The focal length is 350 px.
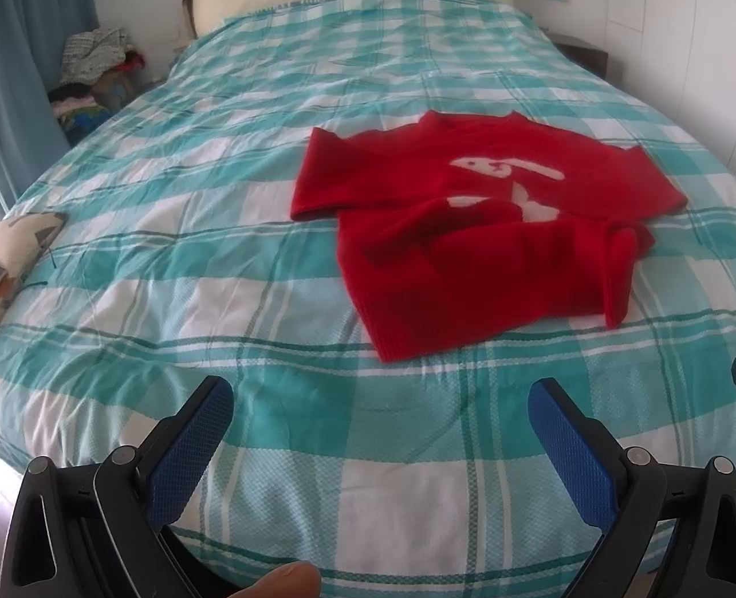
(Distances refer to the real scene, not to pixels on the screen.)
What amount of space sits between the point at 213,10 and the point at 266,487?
6.693 feet

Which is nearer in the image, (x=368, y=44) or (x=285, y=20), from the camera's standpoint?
(x=368, y=44)

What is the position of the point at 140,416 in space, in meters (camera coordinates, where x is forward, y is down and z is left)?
(0.223, 0.094, 0.177)

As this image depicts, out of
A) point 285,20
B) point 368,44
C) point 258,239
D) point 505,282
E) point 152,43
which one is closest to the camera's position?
point 505,282

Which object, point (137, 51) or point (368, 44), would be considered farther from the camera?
point (137, 51)

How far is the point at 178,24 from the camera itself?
1390mm

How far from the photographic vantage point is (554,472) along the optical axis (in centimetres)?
18.6

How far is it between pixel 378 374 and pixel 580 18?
2.218m

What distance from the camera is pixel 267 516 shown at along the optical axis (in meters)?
0.184

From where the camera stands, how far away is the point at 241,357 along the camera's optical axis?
0.273 meters

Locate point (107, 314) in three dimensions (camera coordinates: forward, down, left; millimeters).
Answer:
(324, 22, 298)

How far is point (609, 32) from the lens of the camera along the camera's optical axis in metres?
1.210

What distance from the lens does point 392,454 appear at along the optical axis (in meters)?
0.208

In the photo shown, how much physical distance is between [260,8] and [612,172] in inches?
67.66

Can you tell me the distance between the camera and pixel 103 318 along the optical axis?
0.320 metres

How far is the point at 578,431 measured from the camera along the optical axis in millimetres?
77

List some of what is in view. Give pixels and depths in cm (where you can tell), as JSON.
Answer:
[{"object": "blue curtain", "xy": [6, 47]}, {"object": "small red sweater", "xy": [475, 236], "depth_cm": 29.5}, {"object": "teal-and-white checked bed", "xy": [246, 265], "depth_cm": 35.3}, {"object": "patterned cushion", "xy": [0, 265]}]

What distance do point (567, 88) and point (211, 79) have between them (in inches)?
45.45
